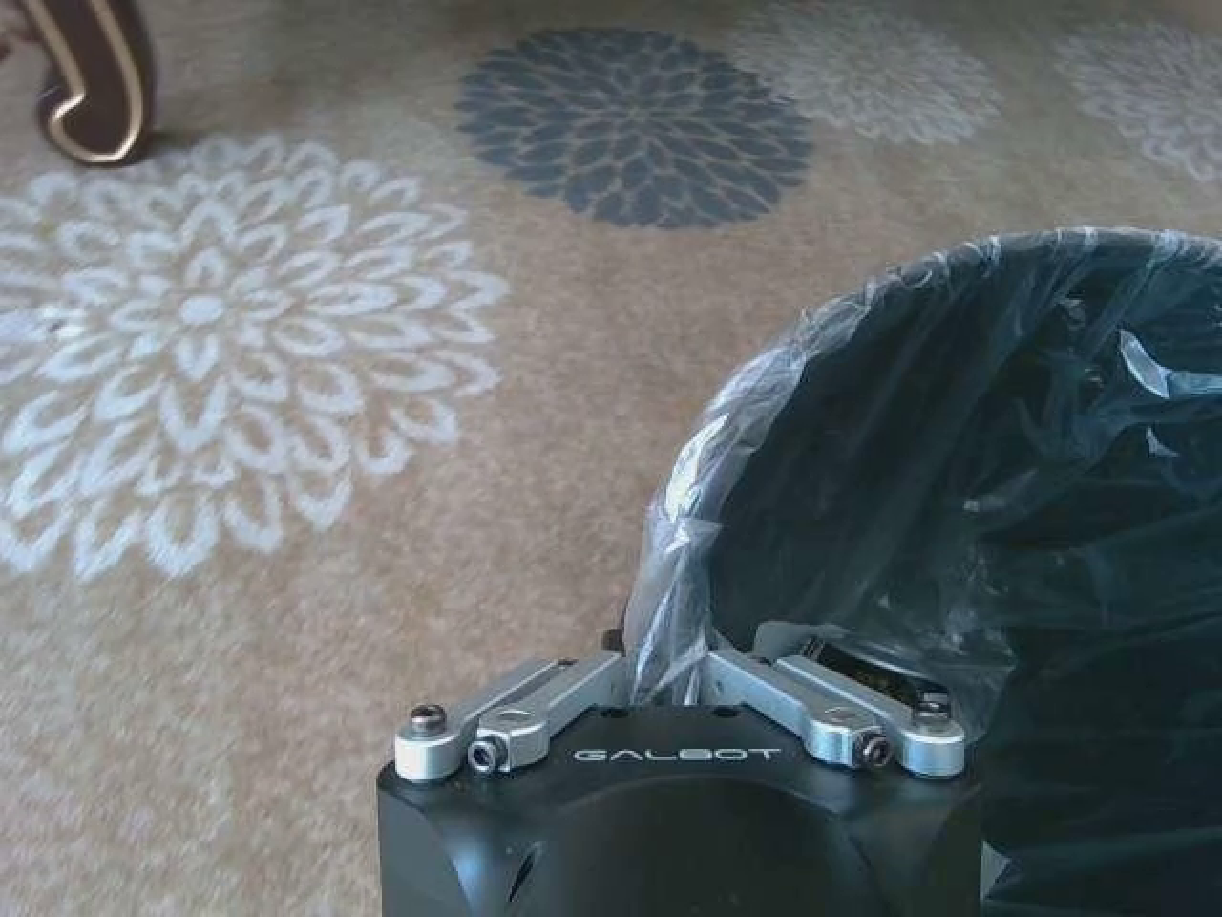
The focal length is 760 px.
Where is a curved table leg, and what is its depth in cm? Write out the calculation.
Pixel: (96, 106)
Opposite edges: (47, 86), (153, 69)
Size in the image = √((153 − 47)² + (86 − 69)²) = 107 px
True size ≈ 8.1 cm
Depth = focal length × true size ÷ size in the image = 760 × 8.1 ÷ 107 = 57.5 cm
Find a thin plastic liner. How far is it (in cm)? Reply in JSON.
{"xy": [961, 472], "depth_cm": 22.8}
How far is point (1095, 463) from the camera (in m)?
0.225
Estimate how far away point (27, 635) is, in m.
0.413
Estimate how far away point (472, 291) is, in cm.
61.0
